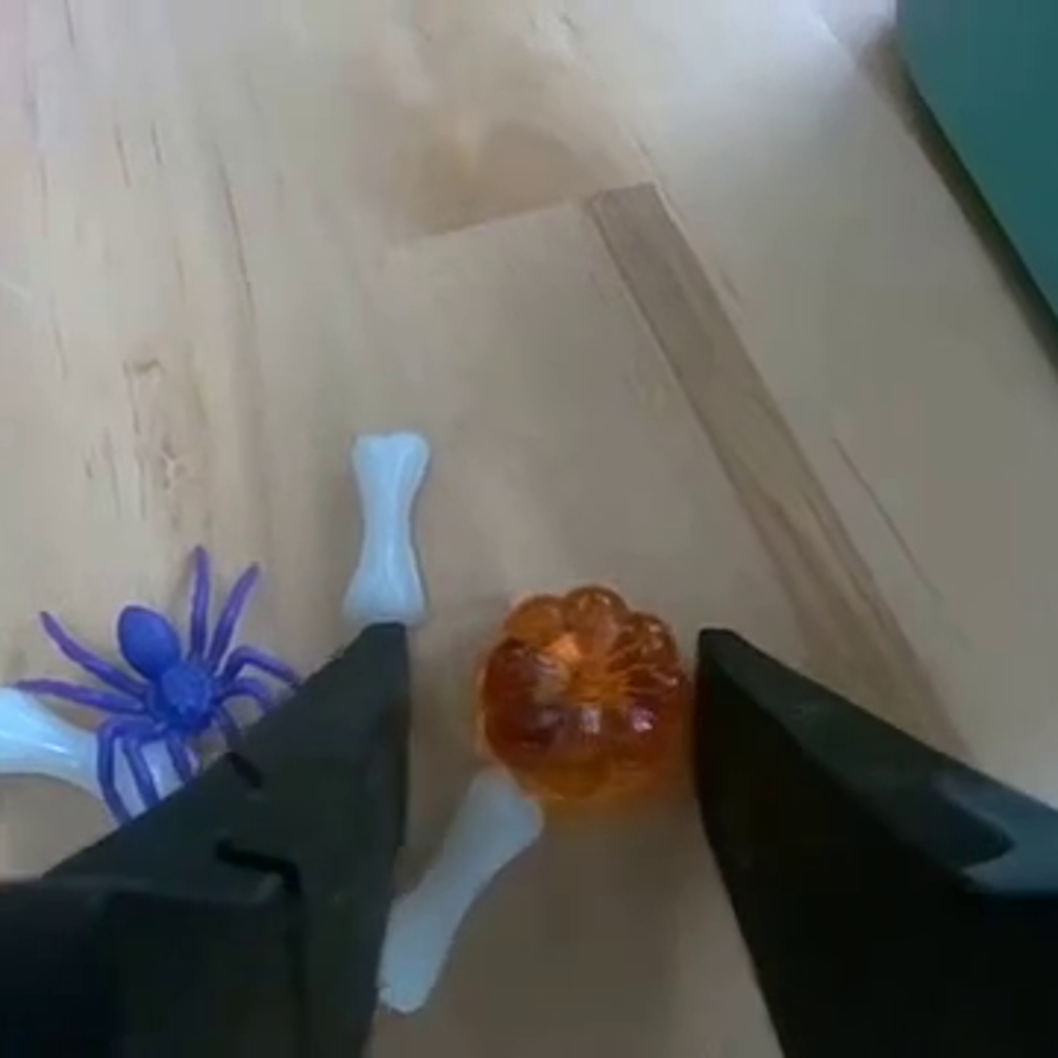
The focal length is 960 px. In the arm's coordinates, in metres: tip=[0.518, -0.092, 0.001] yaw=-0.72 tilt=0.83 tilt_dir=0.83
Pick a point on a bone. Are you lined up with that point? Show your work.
Bone: at (383, 601)
Going straight down, the gripper lands at: (568, 684)
Offset right in the image ≈ -0.021 m
Offset up in the image ≈ 0.009 m
Image right, in the arm's axes = (cos(yaw), sin(yaw)) = (cos(-0.72), sin(-0.72)) = (0.752, -0.659)
Image up, in the arm's axes = (-sin(yaw), cos(yaw)) = (0.659, 0.752)
Move = offset right · image right + offset up · image up = -0.021 · (0.752, -0.659) + 0.009 · (0.659, 0.752) = (-0.010, 0.021) m
Goal = tip + move = (0.518, -0.092) + (-0.010, 0.021) = (0.508, -0.071) m
Length of the move = √((-0.010)² + 0.021²) = 0.023 m
Lined up (within 0.02 m)? 0.023 ≥ 0.02, so no
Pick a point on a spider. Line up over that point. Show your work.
Spider: at (168, 706)
Going straight down, the gripper lands at: (568, 684)
Offset right in the image ≈ -0.045 m
Offset up in the image ≈ -0.003 m
Image right, in the arm's axes = (cos(yaw), sin(yaw)) = (cos(-0.72), sin(-0.72)) = (0.752, -0.659)
Image up, in the arm's axes = (-sin(yaw), cos(yaw)) = (0.659, 0.752)
Move = offset right · image right + offset up · image up = -0.045 · (0.752, -0.659) + (-0.003) · (0.659, 0.752) = (-0.036, 0.027) m
Goal = tip + move = (0.518, -0.092) + (-0.036, 0.027) = (0.482, -0.065) m
Length of the move = √((-0.036)² + 0.027²) = 0.045 m
Lined up before the move (within 0.02 m)? 0.045 ≥ 0.02, so no
